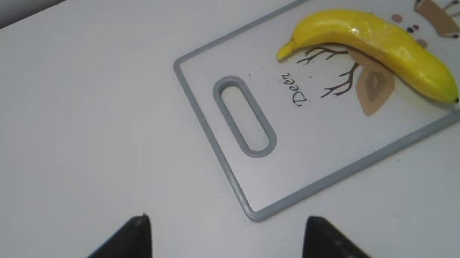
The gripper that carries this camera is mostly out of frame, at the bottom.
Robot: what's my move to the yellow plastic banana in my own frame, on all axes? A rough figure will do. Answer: Right by 0.15m, then up by 0.05m, then forward by 0.31m.
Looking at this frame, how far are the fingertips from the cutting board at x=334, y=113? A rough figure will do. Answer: ~0.31m.
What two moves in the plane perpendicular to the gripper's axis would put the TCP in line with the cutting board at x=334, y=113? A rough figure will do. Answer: Right by 0.12m, then down by 0.03m.
